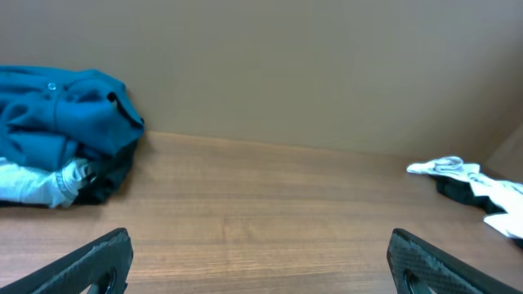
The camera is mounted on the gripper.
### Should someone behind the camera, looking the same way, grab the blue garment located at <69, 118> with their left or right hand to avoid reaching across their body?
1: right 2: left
2: left

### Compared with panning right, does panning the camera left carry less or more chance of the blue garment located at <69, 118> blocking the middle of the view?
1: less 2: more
2: more

